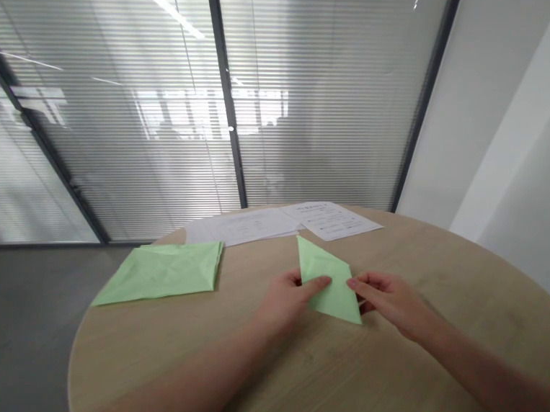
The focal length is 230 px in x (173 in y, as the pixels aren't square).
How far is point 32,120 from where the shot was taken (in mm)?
1411

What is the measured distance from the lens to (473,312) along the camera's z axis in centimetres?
34.1

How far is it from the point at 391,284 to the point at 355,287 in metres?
0.049

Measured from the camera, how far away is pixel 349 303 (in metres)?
0.311

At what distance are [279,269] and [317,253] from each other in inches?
7.70

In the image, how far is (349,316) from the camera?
30.3cm

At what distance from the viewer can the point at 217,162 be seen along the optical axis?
4106 mm

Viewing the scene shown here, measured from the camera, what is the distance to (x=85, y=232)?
1904mm

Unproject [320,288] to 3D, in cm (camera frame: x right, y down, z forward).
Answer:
(6.5, 15.8, 31.9)

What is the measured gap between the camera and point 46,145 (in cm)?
148.5

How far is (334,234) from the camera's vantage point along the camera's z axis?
2.080 feet

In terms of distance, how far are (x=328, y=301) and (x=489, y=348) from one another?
229mm

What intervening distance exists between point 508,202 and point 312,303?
1.232m

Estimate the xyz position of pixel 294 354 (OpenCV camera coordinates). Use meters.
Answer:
(0.026, 0.270, 0.299)

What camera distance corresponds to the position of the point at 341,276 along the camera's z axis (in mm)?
330

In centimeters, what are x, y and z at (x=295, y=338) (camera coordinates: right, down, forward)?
(3.0, 25.7, 32.1)
